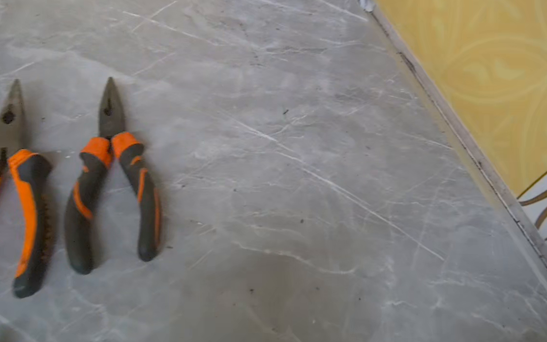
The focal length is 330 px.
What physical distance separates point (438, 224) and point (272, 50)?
0.715 ft

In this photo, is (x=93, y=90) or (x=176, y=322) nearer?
(x=176, y=322)

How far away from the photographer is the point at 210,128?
27.7 centimetres

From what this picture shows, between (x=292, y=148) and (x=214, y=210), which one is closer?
(x=214, y=210)

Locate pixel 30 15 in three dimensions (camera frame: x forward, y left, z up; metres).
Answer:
(0.335, 0.254, 0.150)

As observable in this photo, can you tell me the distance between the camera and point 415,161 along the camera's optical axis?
28.4cm

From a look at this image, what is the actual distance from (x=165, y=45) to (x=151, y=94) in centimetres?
6.7

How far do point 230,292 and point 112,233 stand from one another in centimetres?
8.9

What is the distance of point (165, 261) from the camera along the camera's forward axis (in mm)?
210

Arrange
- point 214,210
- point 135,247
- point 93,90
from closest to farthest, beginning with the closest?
1. point 135,247
2. point 214,210
3. point 93,90

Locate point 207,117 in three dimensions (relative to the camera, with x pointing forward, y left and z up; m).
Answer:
(0.282, 0.057, 0.042)

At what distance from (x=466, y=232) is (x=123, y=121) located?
278mm

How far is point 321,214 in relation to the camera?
245 millimetres

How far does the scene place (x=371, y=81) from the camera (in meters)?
0.334

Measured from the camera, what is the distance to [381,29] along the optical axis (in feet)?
1.268

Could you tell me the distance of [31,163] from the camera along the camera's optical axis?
213 millimetres

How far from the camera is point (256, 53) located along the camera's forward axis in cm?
33.9

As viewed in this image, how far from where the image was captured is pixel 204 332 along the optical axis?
0.627 feet

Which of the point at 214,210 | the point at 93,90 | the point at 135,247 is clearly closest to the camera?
the point at 135,247

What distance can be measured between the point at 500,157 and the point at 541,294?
14.9cm

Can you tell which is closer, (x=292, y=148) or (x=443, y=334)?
(x=443, y=334)

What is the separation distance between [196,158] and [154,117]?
2.19 inches

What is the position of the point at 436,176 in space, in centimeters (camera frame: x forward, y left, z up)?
(27.8, -13.4, -0.5)
